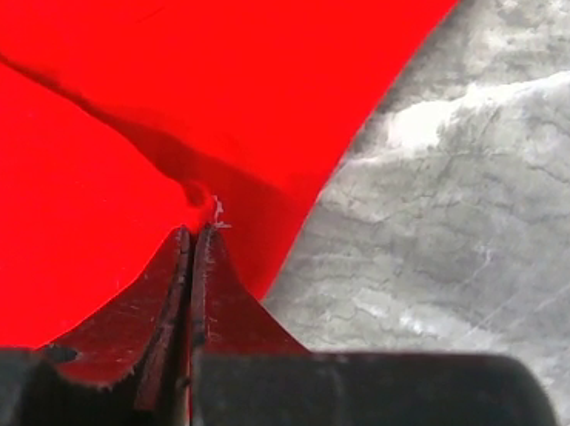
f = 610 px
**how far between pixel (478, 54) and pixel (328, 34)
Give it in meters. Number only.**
0.039

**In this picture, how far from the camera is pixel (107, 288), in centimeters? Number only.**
19.7

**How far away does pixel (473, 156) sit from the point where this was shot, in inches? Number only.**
6.7

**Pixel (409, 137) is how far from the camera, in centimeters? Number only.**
17.3

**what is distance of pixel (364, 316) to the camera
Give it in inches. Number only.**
7.6

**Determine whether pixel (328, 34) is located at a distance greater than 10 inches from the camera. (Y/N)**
N.

